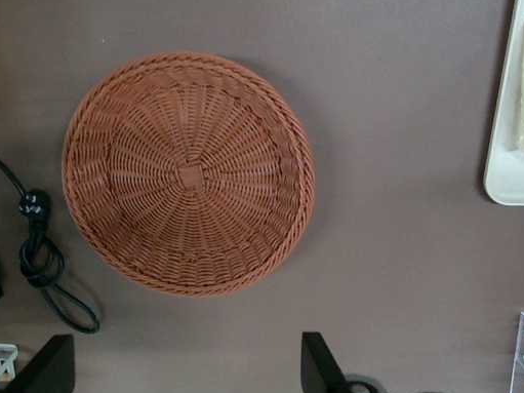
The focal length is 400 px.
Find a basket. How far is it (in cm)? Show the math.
Position in the image: (188, 175)
Endpoints: (63, 173), (313, 173)
Apparent size = 313 - 63 = 250 px
True size ≈ 29.1 cm
Depth = focal length · true size / apparent size = 400 · 29.1 / 250 = 46.6 cm
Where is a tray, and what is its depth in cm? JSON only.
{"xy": [521, 180], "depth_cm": 48.0}
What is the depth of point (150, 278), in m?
0.50
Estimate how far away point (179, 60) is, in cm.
42.1
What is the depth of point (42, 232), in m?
0.54
